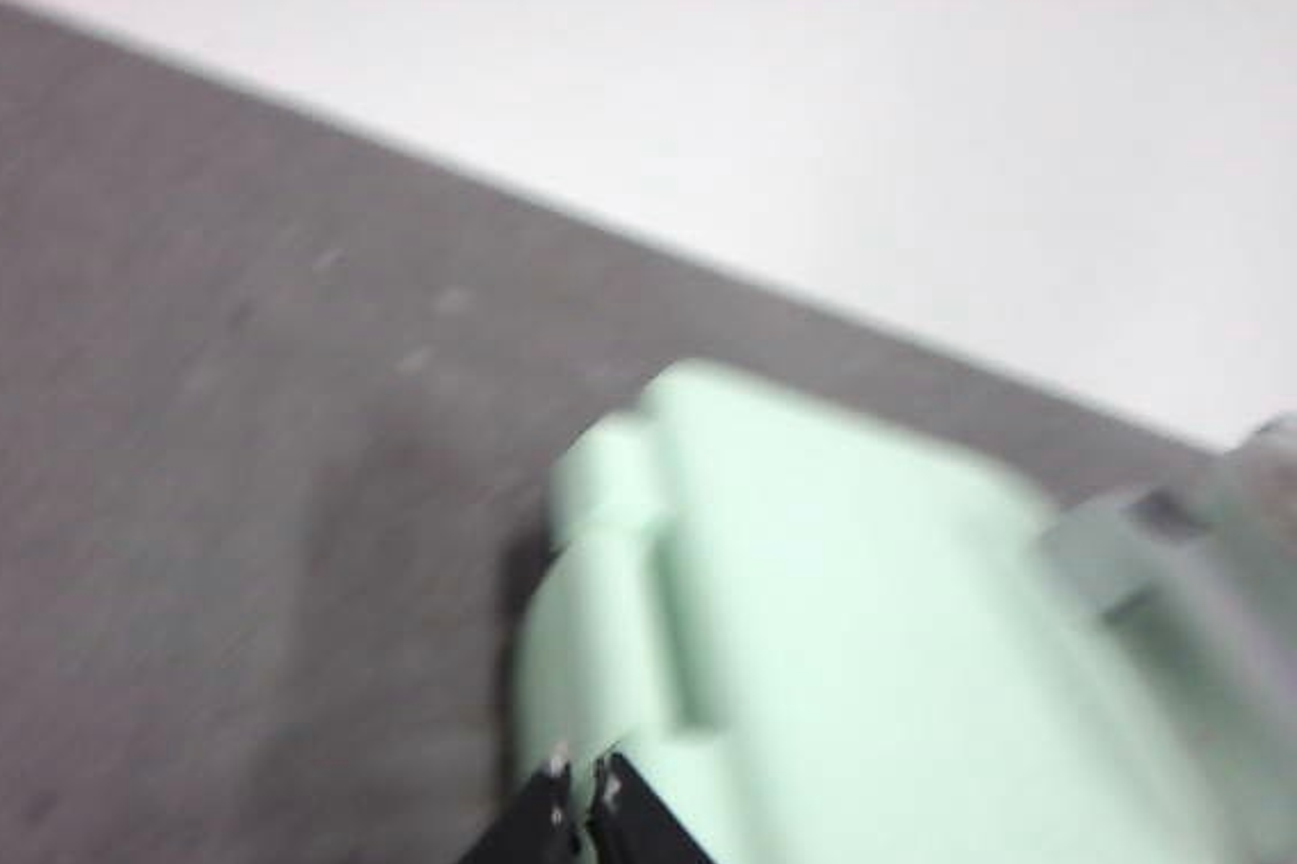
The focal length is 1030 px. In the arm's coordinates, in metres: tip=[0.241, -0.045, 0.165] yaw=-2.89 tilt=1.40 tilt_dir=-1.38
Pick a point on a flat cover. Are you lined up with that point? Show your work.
Flat cover: at (867, 746)
Where the gripper would land if it went straight down: below the image
Error right in the image ≈ 0.084 m
Error up in the image ≈ 0.088 m
Image right, in the arm's axes = (cos(yaw), sin(yaw)) = (cos(-2.89), sin(-2.89)) = (-0.969, -0.249)
Image up, in the arm's axes = (-sin(yaw), cos(yaw)) = (0.249, -0.969)
Move = error right × image right + error up × image up = 0.084 × (-0.969, -0.249) + 0.088 × (0.249, -0.969) = (-0.059, -0.106) m
Target = tip + move = (0.241, -0.045) + (-0.059, -0.106) = (0.182, -0.151) m
Distance to move = √((-0.059)² + (-0.106)²) = 0.121 m
Lined up (within 0.02 m)? 0.121 ≥ 0.02, so no
